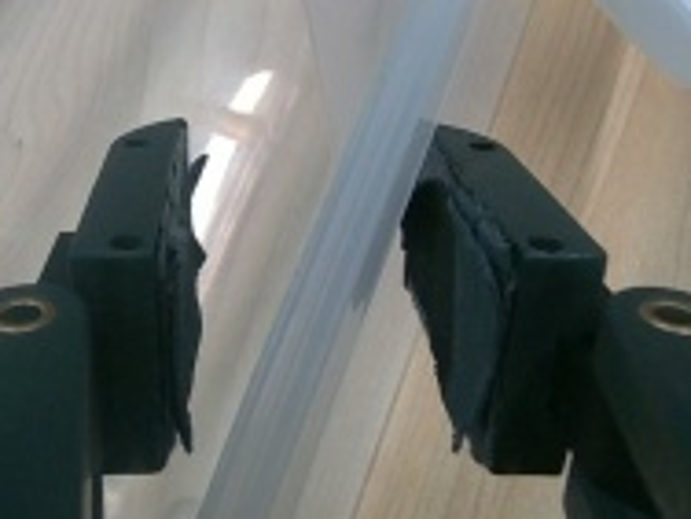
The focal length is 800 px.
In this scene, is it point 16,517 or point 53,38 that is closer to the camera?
point 16,517

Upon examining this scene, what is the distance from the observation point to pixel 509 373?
0.084 meters

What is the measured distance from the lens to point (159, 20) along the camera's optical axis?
222mm

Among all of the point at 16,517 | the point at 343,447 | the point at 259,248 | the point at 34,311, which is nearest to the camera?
the point at 16,517

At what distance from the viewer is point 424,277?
103 mm

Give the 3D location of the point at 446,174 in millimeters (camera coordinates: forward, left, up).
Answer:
(100, -12, 11)

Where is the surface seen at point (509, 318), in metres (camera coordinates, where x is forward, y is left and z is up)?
(0.083, -0.016, -0.006)

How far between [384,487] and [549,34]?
12.0cm

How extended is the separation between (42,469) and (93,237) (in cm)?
3.1

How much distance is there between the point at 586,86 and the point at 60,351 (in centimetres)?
16.2

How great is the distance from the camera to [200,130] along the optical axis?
0.204 metres

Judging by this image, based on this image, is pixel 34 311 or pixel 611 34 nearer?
pixel 34 311

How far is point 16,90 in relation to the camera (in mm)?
216

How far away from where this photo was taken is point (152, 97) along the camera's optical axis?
0.210 meters

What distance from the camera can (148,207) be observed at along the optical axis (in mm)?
88

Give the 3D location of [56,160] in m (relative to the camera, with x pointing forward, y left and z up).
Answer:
(0.204, 0.077, 0.026)

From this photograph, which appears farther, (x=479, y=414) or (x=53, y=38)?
(x=53, y=38)

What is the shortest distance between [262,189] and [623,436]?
134mm

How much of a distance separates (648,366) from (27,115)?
18.7 cm

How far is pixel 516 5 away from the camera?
212 mm

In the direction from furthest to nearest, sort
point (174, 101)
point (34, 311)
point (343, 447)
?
point (174, 101)
point (343, 447)
point (34, 311)

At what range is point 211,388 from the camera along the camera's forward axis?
0.174 metres

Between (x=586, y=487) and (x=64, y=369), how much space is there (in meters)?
0.051
